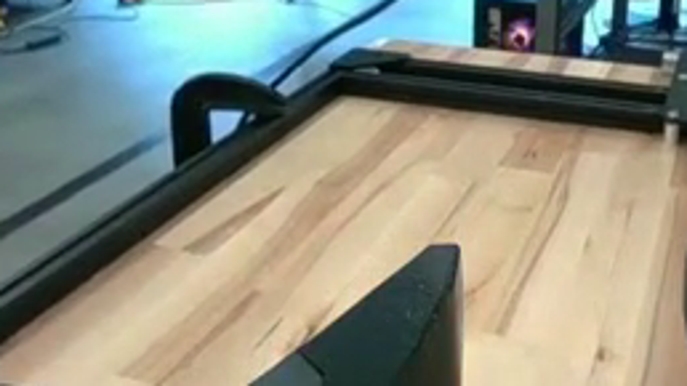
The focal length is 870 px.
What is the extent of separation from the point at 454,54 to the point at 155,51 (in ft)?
10.06

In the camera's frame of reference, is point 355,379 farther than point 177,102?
No

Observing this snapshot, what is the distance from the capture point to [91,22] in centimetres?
422.5

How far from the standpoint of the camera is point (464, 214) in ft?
1.98

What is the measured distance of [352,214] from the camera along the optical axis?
61.1 centimetres

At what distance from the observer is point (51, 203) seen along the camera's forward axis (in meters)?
2.58

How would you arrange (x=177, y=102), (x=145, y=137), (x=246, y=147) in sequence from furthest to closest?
(x=145, y=137), (x=177, y=102), (x=246, y=147)

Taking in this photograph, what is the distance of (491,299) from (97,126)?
274.7 cm

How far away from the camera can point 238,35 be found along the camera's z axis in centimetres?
398.8

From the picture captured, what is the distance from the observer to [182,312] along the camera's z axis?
51.3cm

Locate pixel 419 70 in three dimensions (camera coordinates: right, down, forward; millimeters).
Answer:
(76, -120, 843)

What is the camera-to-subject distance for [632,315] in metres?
0.48

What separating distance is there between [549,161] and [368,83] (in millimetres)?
219

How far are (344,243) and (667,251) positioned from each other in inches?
8.32

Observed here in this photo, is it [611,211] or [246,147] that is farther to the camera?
[246,147]

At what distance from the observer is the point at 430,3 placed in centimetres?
393.5

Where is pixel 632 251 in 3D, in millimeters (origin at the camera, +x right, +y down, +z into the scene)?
(189, 39, 547)

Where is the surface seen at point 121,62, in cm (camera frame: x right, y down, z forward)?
(-89.0, -54.0, 369.5)

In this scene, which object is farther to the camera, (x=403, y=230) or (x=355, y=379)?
(x=403, y=230)

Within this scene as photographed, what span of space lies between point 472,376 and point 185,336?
0.515 ft

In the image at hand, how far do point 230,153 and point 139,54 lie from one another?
3.25 meters

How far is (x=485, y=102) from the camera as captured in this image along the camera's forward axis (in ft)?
2.56

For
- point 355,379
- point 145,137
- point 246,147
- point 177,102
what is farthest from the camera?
point 145,137
